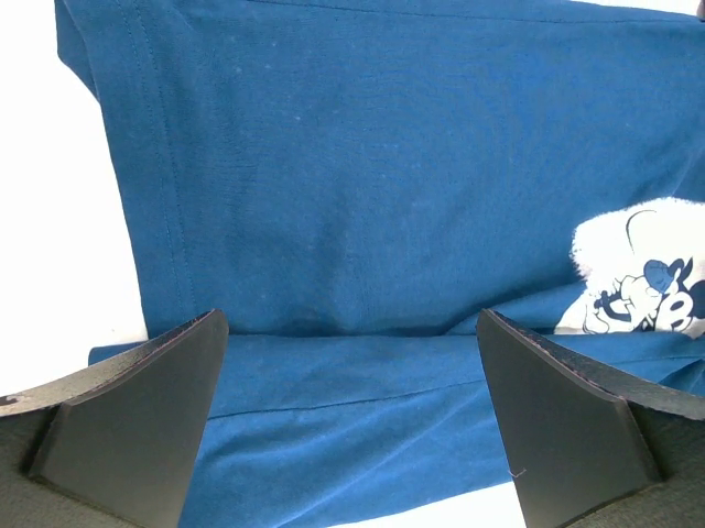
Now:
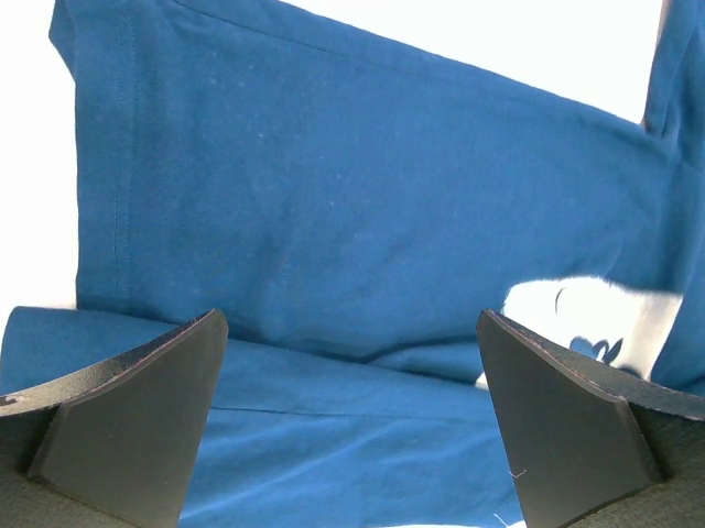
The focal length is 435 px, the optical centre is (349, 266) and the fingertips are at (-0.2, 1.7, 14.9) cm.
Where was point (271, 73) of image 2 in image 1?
[296, 46]
